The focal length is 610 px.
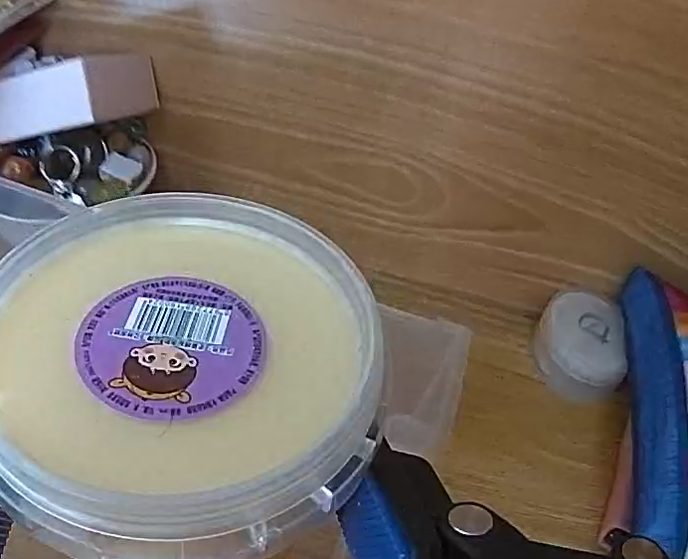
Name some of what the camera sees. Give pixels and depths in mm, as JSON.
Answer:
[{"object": "yellow tub", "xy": [170, 364], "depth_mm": 85}, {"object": "small white pot", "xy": [585, 342], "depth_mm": 328}]

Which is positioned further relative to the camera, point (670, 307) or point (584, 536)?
point (670, 307)

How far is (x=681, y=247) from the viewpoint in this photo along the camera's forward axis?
32.7 centimetres

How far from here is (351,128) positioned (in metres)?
0.331

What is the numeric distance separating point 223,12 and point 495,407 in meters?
0.254

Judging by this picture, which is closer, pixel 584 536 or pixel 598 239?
pixel 584 536

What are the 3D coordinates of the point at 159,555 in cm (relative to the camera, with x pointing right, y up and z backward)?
(-2.2, -3.6, -7.0)

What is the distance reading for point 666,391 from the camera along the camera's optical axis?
26.6cm

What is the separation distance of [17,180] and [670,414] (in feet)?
1.129

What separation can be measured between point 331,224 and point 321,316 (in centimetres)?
27.5

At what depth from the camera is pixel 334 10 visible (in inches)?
11.47

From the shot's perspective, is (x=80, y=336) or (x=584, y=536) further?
(x=584, y=536)

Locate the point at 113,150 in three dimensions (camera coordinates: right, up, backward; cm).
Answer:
(-12.3, 7.1, -31.2)

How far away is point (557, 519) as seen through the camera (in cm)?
27.5

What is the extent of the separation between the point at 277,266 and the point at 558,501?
24.5cm

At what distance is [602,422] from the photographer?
1.069 feet

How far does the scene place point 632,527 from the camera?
234mm

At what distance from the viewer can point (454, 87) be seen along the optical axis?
12.00 inches
